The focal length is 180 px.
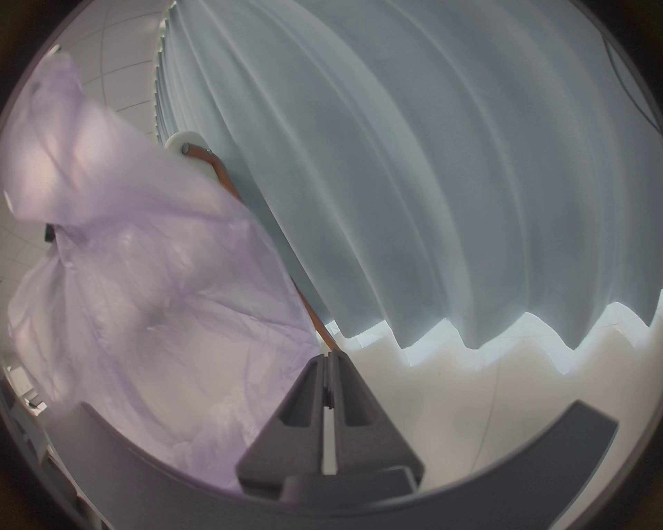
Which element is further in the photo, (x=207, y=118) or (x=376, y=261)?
(x=207, y=118)

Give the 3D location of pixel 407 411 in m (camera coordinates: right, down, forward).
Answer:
(0.147, 0.276, 0.262)

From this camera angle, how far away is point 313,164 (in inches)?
11.57

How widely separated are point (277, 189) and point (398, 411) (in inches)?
22.53

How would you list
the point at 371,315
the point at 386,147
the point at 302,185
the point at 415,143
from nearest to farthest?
the point at 415,143 < the point at 386,147 < the point at 302,185 < the point at 371,315

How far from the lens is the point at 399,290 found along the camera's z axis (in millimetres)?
342

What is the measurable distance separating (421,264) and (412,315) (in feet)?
0.364

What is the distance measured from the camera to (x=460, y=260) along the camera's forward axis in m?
0.221

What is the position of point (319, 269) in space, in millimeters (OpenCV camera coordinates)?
(-29, 11, 479)

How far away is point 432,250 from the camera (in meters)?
0.305

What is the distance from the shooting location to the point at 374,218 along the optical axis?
315mm

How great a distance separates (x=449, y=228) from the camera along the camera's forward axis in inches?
8.24

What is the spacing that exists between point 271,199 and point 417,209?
0.354 metres

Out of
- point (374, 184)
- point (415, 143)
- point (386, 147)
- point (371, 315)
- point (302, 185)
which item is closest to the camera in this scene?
point (415, 143)

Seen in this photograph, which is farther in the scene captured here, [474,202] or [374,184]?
[374,184]

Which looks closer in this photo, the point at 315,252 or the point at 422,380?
the point at 422,380

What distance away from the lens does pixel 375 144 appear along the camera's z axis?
274mm

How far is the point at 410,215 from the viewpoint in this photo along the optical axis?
0.306 metres

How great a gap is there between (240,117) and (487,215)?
632mm

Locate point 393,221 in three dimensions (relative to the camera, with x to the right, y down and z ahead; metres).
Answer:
(0.116, -0.082, 0.315)

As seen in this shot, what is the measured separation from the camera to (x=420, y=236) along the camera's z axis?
314mm

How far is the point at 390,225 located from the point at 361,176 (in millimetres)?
102

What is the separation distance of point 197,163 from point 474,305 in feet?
2.039
